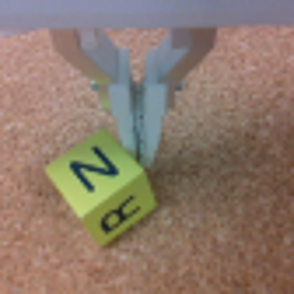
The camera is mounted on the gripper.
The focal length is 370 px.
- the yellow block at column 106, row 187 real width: 3 cm
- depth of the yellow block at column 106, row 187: 16 cm
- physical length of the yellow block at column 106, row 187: 4 cm
